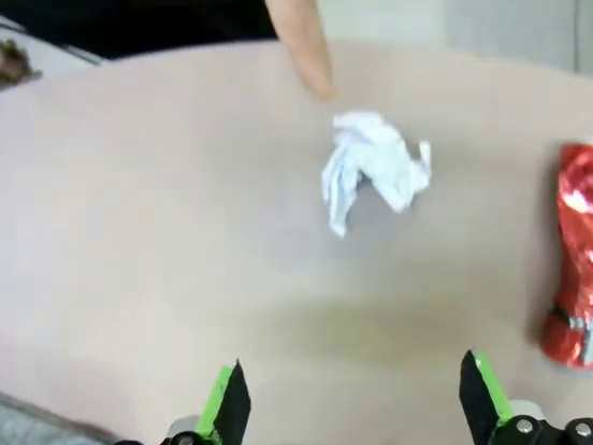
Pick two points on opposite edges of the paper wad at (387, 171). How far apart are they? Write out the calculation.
Real size ≈ 6.1 cm
Opposite edges: (322, 175), (431, 170)
Size in the image = √((431 - 322)² + (175 - 170)²) = 109 px
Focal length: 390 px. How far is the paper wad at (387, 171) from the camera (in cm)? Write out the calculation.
Distance from the camera = focal length · real size / size in the image = 390 · 6.1 / 109 = 21.8 cm
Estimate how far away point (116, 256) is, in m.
0.236
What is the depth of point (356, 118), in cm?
20.8
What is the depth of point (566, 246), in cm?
18.6
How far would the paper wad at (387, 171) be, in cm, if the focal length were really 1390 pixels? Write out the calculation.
Distance from the camera = focal length · real size / size in the image = 1390 · 6.1 / 109 = 77.8 cm
